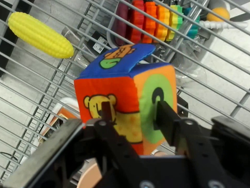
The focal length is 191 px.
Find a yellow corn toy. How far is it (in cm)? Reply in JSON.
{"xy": [39, 35], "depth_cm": 23.5}
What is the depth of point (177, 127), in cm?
13.0
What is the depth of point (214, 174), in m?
0.074
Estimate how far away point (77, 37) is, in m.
0.799
